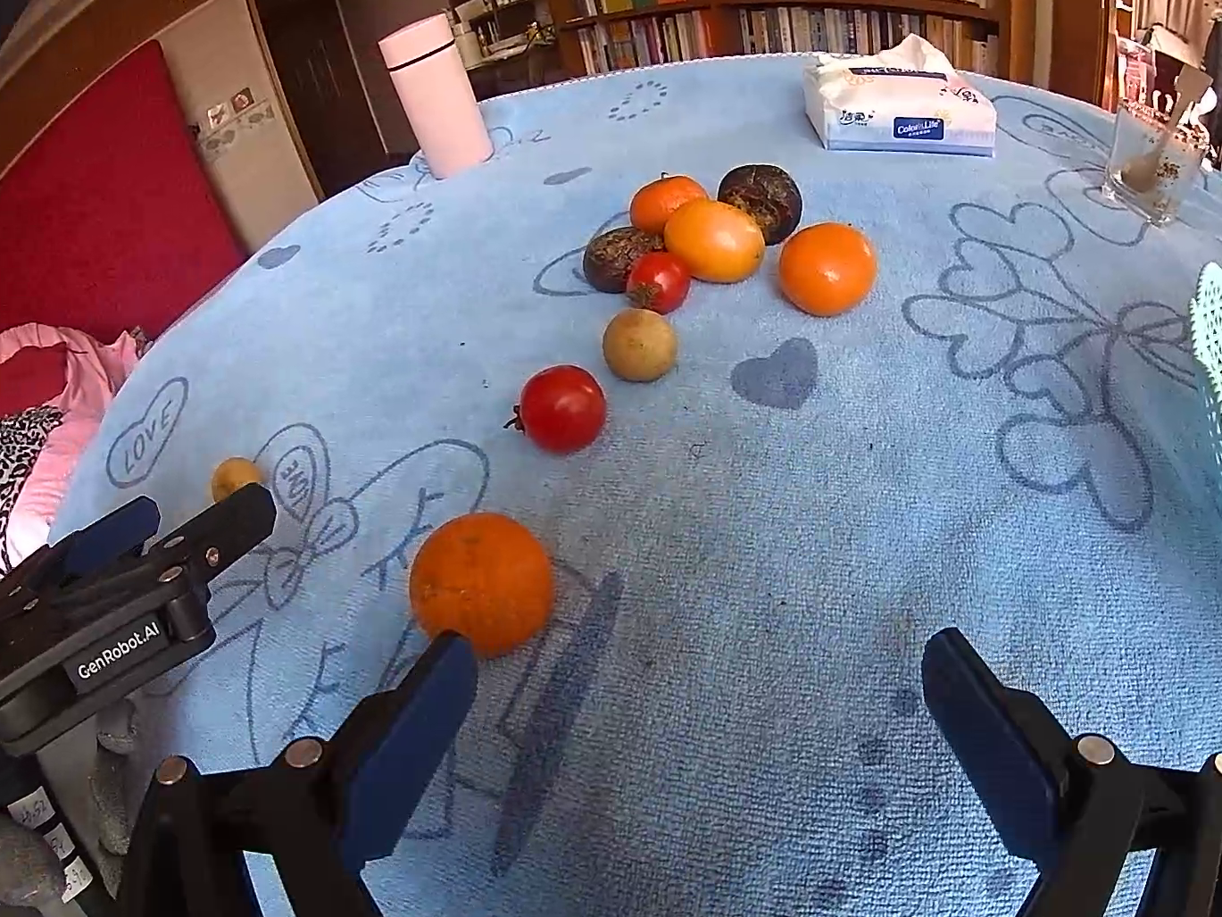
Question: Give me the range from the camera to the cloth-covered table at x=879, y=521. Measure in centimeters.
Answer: Estimated at 15 cm.

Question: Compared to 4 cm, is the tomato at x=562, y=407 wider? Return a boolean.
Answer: False

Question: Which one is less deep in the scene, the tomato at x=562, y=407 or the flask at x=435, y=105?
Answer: Looks like the tomato.

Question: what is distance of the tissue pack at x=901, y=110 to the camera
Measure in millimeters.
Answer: Depth: 279 mm.

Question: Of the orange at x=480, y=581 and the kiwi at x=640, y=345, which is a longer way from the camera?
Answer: The kiwi sits farther back.

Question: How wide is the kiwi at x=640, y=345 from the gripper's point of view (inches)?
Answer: Something like 1 in.

